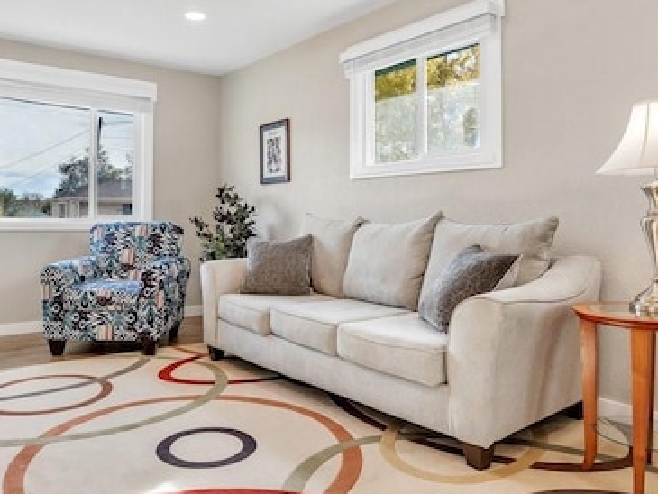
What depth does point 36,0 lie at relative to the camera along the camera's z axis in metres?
3.51

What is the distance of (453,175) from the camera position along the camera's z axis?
11.2ft

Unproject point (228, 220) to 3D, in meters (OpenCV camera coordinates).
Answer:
(-0.89, -0.23, 4.82)

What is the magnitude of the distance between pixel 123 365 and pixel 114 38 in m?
2.57

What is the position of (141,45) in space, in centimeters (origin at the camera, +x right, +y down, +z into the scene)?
(-157, -167, 451)

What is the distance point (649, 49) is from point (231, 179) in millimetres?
3718

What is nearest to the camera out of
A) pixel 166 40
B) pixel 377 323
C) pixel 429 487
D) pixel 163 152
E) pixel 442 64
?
pixel 429 487

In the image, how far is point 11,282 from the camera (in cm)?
440

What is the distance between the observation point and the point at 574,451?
2.37 m

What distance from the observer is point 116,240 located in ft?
14.1

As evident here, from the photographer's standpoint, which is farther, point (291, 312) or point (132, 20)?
point (132, 20)

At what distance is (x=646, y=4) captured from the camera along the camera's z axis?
8.39 ft

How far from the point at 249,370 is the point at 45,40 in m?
3.13

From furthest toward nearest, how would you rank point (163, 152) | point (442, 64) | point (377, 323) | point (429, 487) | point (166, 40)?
point (163, 152) → point (166, 40) → point (442, 64) → point (377, 323) → point (429, 487)

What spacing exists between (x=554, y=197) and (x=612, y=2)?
94 cm

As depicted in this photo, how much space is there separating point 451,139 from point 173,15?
2126mm

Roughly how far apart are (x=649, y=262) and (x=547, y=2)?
1.39 m

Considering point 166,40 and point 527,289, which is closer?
point 527,289

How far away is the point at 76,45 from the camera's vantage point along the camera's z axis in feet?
14.6

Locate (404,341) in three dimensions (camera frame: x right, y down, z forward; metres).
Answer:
(0.30, 0.38, 2.33)

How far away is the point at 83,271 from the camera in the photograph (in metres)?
4.00

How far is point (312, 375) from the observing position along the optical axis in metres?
2.84

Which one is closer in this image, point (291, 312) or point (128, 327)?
point (291, 312)
